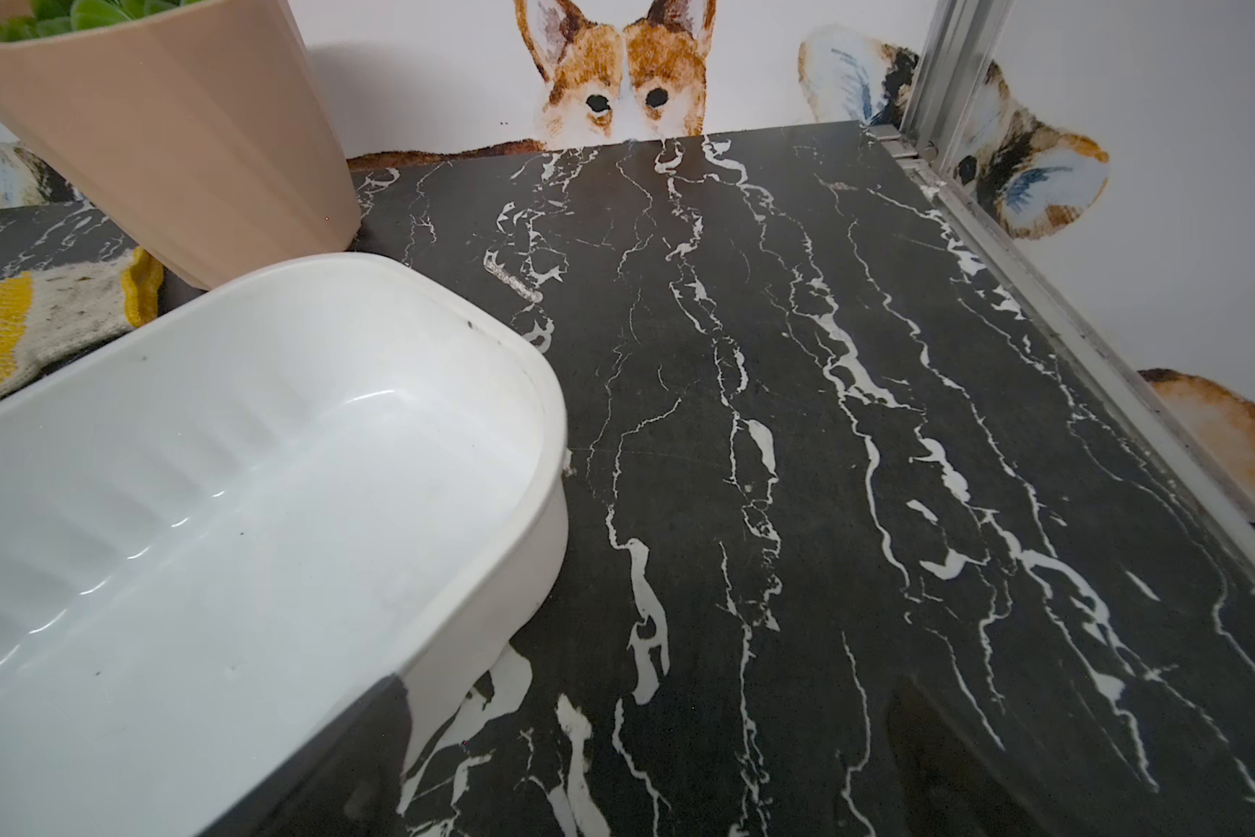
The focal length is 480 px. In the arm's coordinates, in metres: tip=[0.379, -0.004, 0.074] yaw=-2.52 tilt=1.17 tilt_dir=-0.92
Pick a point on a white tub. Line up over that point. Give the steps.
White tub: at (274, 500)
Spot straight below the gripper: (664, 755)
Gap right in the image ≈ -0.162 m
Gap up in the image ≈ 0.084 m
Image right, in the arm's axes = (cos(yaw), sin(yaw)) = (cos(-2.52), sin(-2.52)) = (-0.813, -0.582)
Image up, in the arm's axes = (-sin(yaw), cos(yaw)) = (0.582, -0.813)
Move = gap right · image right + gap up · image up = -0.162 · (-0.813, -0.582) + 0.084 · (0.582, -0.813) = (0.181, 0.026) m
Target = tip + move = (0.379, -0.004) + (0.181, 0.026) = (0.560, 0.022) m
Length of the move = √(0.181² + 0.026²) = 0.183 m
Lined up already (within 0.02 m)? 0.183 ≥ 0.02, so no
